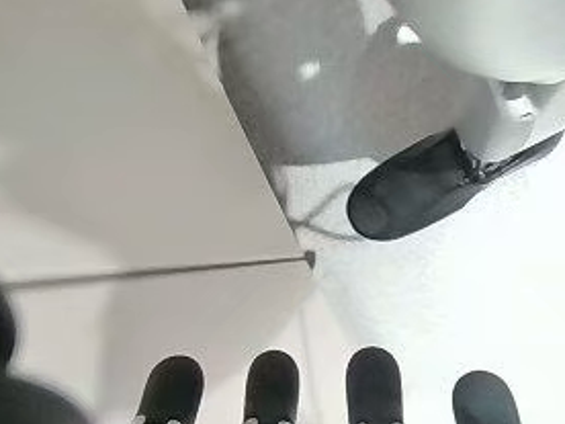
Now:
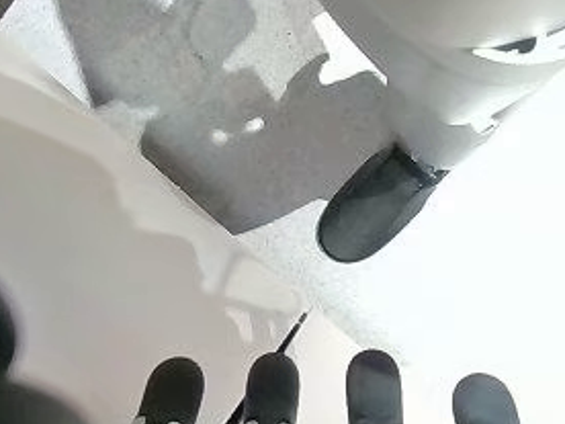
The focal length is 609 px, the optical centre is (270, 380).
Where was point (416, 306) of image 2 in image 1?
[416, 306]
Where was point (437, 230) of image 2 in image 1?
[467, 239]
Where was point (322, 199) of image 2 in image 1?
[367, 161]
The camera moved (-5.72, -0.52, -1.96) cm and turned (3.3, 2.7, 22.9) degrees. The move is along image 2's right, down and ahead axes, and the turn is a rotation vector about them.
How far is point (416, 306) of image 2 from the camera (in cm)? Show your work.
In image 1: (416, 306)
Lens distortion: small
Without the rotation = (416, 306) rotated by (-3.3, -2.7, -22.9) degrees = (353, 297)
Shift in x = 353 - 416 = -63 px
Pixels from centre = 353 - 270 = 83 px
Depth = (focal length * move right - pixels from centre * move ahead) / shift = (609 * (-5.72) - 83 * (-1.96)) / (-63) = (-3483.48 - (-162.68)) / (-63) = -3320.8 / (-63) = 52.7 cm
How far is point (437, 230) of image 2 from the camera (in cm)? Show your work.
In image 1: (467, 239)
Lens distortion: small
Without the rotation = (467, 239) rotated by (-3.3, -2.7, -22.9) degrees = (373, 218)
Shift in x = 373 - 437 = -64 px
Pixels from centre = 373 - 270 = 103 px
Depth = (focal length * move right - pixels from centre * move ahead) / shift = (609 * (-5.72) - 103 * (-1.96)) / (-64) = (-3483.48 - (-201.88)) / (-64) = -3281.6 / (-64) = 51.3 cm
